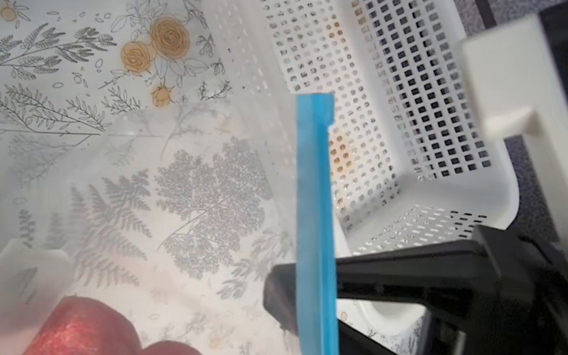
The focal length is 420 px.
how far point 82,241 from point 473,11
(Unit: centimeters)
The distance is about 50.7 cm.

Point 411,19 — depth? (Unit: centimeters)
It's roughly 49.1 cm from the lens.

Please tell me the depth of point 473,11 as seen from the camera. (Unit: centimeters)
That's 55.4 cm.

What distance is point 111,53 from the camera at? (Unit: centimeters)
Somewhere near 33.7 cm.

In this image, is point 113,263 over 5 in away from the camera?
yes

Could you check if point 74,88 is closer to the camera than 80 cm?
yes

